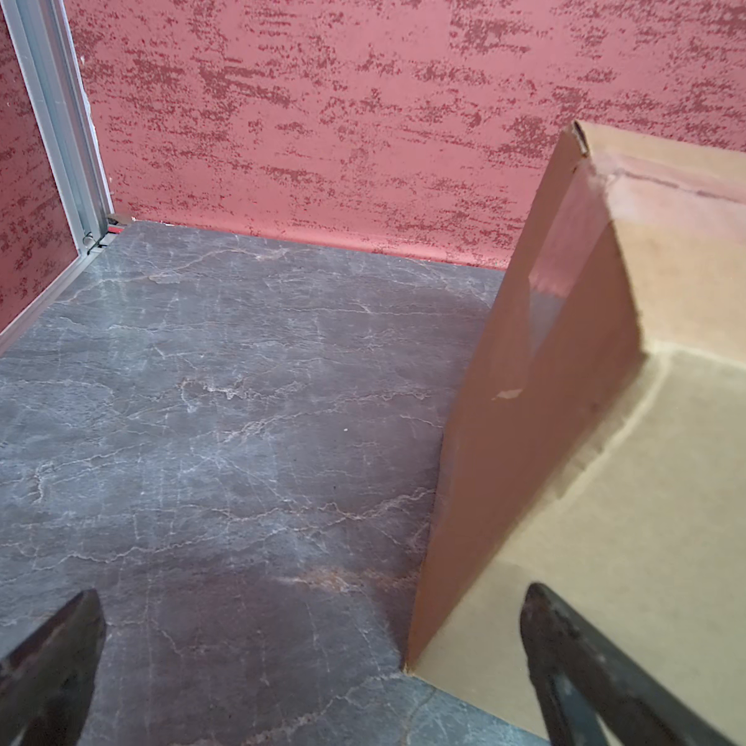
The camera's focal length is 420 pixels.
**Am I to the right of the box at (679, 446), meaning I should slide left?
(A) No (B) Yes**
(A) No

